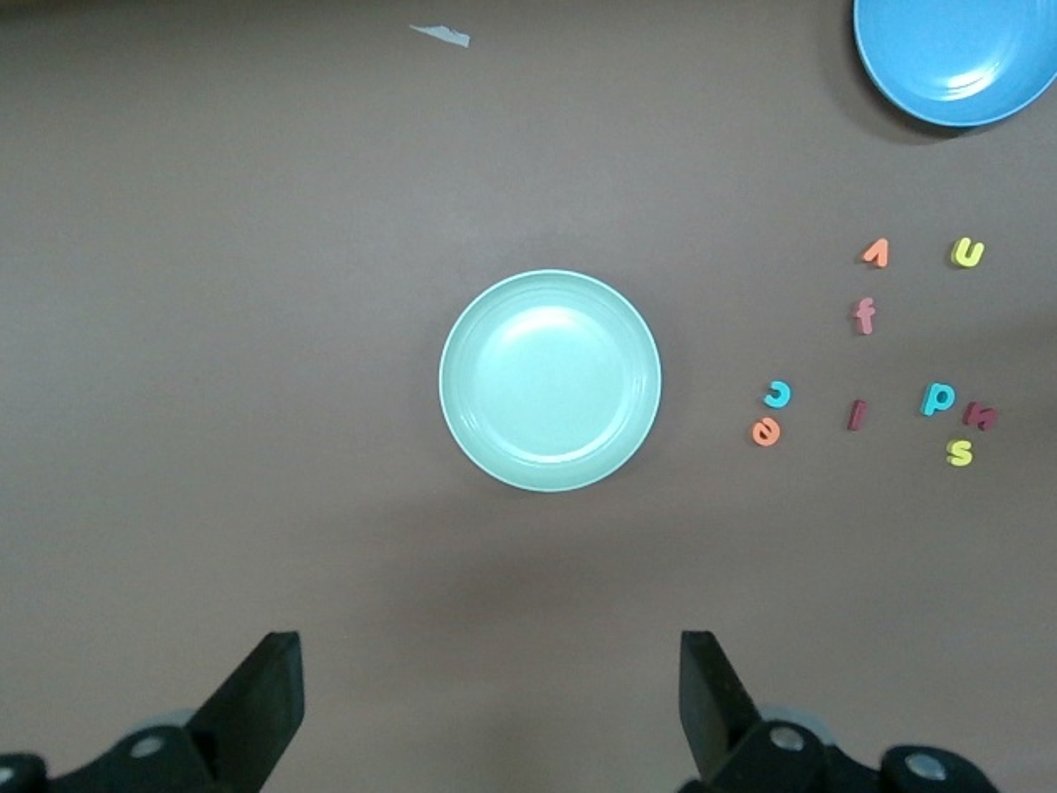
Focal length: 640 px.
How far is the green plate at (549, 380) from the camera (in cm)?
56.8
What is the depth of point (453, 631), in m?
0.617
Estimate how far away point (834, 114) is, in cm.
57.4
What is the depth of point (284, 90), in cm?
56.2
